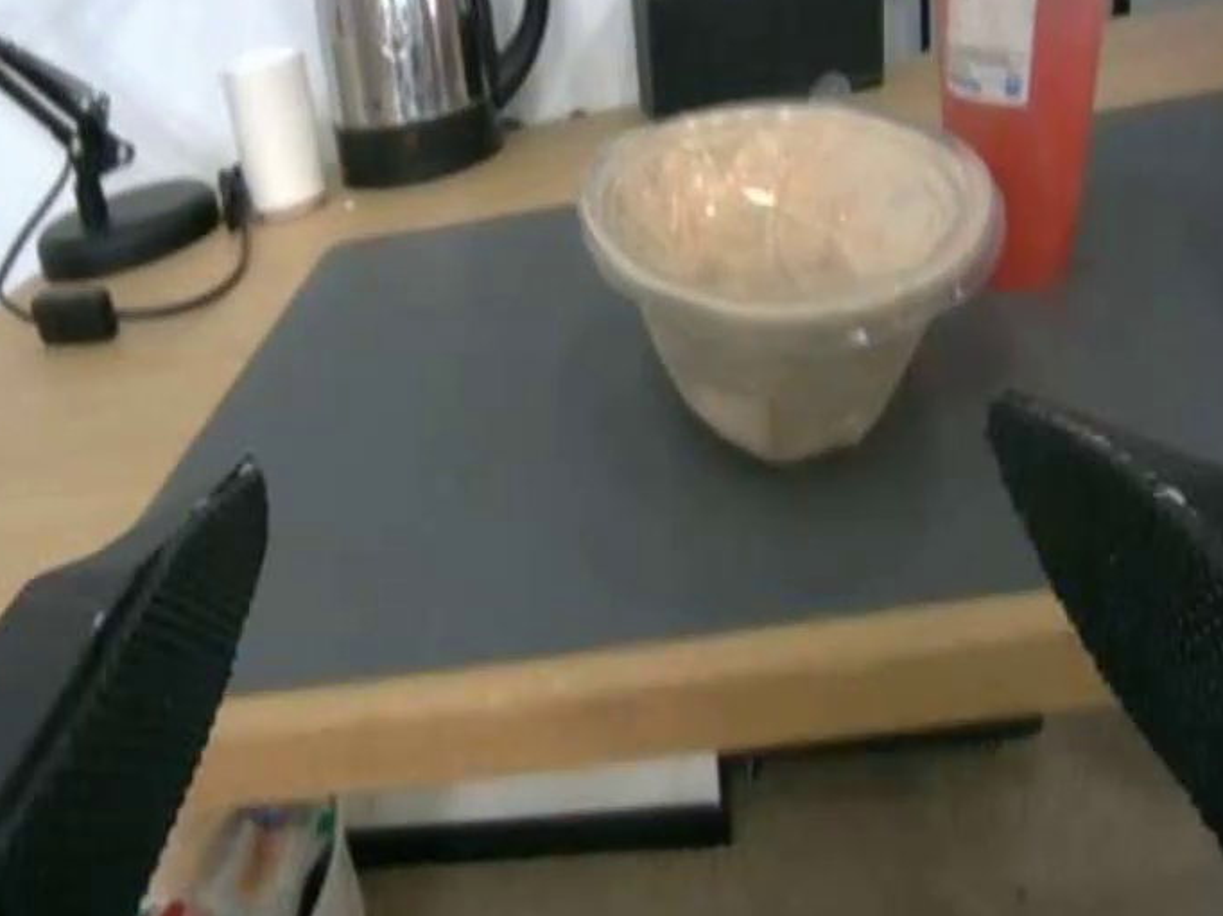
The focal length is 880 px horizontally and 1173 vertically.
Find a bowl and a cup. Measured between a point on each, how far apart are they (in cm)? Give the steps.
Bowl: pixel (786, 241), depth ≈ 39.9 cm
Cup: pixel (266, 83), depth ≈ 70.7 cm
Gap across the image ≈ 36.2 cm
Depth gap = 70.7 − 39.9 = 30.8 cm
Distance = √(gap across the image² + depth gap²) = √(36.2² + 30.8²) = 47.5 cm
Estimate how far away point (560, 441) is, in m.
0.359
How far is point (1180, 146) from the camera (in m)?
0.518
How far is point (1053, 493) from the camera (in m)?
0.105
